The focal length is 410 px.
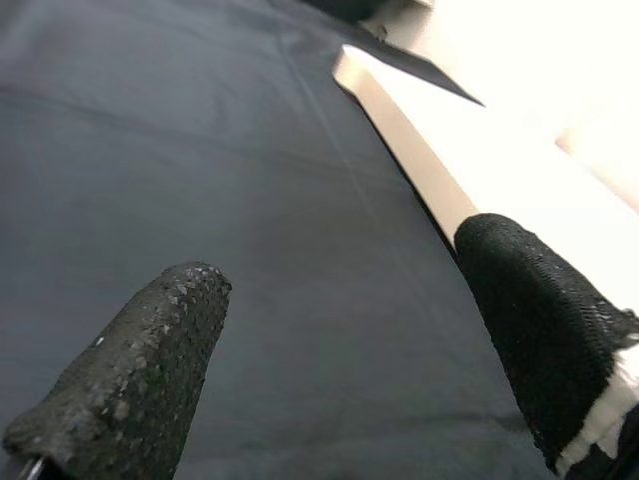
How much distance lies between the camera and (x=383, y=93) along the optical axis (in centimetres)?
45.0

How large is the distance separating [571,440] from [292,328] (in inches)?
5.57

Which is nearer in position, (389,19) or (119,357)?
(119,357)

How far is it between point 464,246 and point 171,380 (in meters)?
0.071

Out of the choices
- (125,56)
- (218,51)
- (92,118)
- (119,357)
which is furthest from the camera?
(218,51)

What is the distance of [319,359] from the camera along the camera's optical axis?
0.187 meters

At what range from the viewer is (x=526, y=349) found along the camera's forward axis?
73 millimetres

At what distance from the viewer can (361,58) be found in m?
0.498

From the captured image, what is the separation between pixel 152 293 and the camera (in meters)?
0.077

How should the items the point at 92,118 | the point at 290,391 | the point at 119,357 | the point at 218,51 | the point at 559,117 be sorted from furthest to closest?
the point at 559,117 → the point at 218,51 → the point at 92,118 → the point at 290,391 → the point at 119,357

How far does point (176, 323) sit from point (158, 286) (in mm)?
12

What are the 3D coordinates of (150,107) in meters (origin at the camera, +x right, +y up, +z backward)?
(-0.124, 0.095, -0.288)

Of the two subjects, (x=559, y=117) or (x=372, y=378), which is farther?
(x=559, y=117)

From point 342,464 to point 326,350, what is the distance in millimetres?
52

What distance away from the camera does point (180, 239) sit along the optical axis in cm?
20.9

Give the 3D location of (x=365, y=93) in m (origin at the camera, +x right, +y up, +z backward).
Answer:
(0.050, 0.173, -0.475)

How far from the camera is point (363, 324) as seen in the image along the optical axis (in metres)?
0.220

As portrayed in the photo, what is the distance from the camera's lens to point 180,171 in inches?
9.86

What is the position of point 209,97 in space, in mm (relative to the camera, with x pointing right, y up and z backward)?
(-95, 119, -335)

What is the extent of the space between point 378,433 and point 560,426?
11.8 cm

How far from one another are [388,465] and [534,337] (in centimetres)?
11.6

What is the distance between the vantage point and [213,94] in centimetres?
34.2

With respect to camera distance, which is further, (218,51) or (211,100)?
(218,51)
